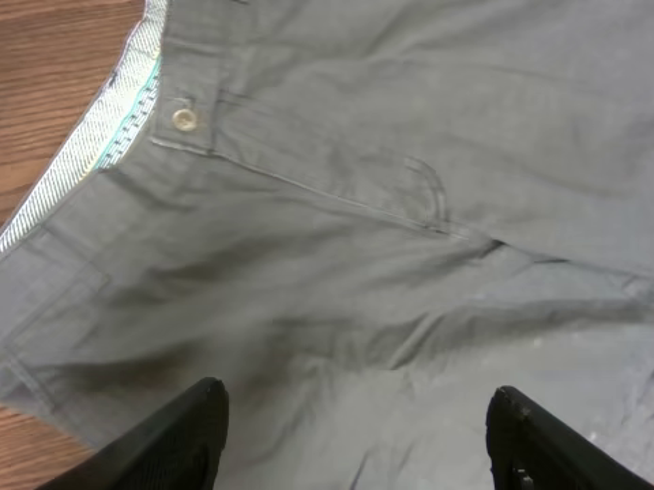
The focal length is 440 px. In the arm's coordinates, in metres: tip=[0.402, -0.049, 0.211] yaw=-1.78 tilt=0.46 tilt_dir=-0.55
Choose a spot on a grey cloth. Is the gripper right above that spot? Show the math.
Grey cloth: at (428, 188)
Where the gripper would land: (309, 289)
Offset right in the picture ≈ 0.085 m
Offset up in the picture ≈ 0.070 m
Picture right, in the arm's axes = (cos(yaw), sin(yaw)) = (cos(-1.78), sin(-1.78)) = (-0.208, -0.978)
Picture up, in the arm's axes = (-sin(yaw), cos(yaw)) = (0.978, -0.208)
Move = offset right · picture right + offset up · picture up = 0.085 · (-0.208, -0.978) + 0.070 · (0.978, -0.208) = (0.051, -0.098) m
New position = tip + move = (0.402, -0.049) + (0.051, -0.098) = (0.453, -0.147) m
Distance to move = √(0.051² + (-0.098)²) = 0.110 m
Lined up (within 0.02 m)? 0.110 ≥ 0.02, so no
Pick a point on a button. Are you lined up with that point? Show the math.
Button: at (185, 116)
Where the gripper would land: (309, 289)
Offset right in the picture ≈ -0.079 m
Offset up in the picture ≈ 0.112 m
Picture right, in the arm's axes = (cos(yaw), sin(yaw)) = (cos(-1.78), sin(-1.78)) = (-0.208, -0.978)
Picture up, in the arm's axes = (-sin(yaw), cos(yaw)) = (0.978, -0.208)
Move = offset right · picture right + offset up · picture up = -0.079 · (-0.208, -0.978) + 0.112 · (0.978, -0.208) = (0.126, 0.054) m
New position = tip + move = (0.402, -0.049) + (0.126, 0.054) = (0.528, 0.005) m
Distance to move = √(0.126² + 0.054²) = 0.137 m
Lined up (within 0.02 m)? 0.137 ≥ 0.02, so no
